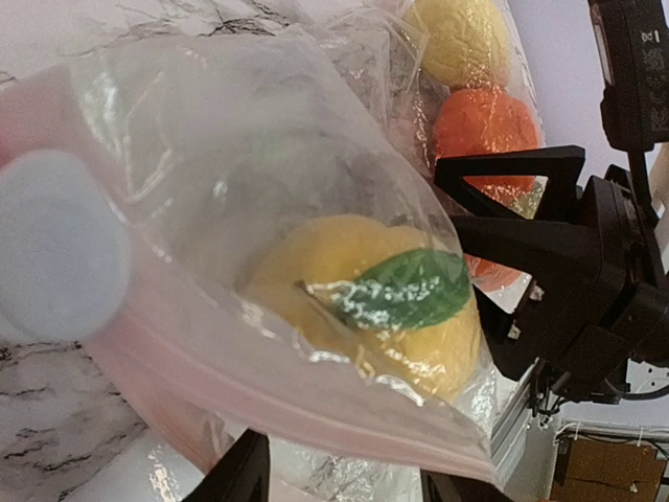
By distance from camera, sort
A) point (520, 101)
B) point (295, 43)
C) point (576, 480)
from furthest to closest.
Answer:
point (576, 480) → point (520, 101) → point (295, 43)

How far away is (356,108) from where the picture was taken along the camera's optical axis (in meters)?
0.179

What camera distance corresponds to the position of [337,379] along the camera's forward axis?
0.101 m

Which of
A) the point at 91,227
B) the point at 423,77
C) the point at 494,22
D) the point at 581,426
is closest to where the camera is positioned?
the point at 91,227

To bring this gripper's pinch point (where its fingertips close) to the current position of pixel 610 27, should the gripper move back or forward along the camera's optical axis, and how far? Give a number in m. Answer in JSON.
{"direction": "back", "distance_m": 0.020}

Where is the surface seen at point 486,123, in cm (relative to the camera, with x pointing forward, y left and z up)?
(19.1, -8.8, 8.1)

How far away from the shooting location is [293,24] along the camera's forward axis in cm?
14.9

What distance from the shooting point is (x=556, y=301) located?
0.098 metres

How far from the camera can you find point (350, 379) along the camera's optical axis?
0.101 meters

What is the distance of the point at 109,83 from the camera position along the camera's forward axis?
0.300ft

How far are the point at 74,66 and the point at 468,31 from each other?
21.0 centimetres

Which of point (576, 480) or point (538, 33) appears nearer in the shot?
point (538, 33)

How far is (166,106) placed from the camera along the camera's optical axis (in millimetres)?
107

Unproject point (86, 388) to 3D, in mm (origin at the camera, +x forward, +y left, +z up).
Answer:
(85, 79, -40)

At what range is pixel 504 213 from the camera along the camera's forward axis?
175mm

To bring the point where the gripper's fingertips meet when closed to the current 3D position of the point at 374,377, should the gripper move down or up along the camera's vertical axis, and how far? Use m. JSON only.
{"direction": "up", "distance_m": 0.018}

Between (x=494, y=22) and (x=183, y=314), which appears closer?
(x=183, y=314)

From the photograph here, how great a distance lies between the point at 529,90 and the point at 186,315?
64.9 cm

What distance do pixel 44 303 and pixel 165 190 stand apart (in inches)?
2.14

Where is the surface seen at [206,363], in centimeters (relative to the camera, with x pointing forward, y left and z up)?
(10.1, 4.2, -3.2)

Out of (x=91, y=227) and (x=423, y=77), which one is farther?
(x=423, y=77)

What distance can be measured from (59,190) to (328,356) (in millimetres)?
97

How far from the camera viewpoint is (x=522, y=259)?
0.332ft

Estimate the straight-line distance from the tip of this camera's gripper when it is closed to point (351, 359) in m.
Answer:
0.025

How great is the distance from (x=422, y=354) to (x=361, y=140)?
0.387 feet

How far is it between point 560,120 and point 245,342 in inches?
28.41

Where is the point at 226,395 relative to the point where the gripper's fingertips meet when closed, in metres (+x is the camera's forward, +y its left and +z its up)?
(0.008, 0.037, 0.010)
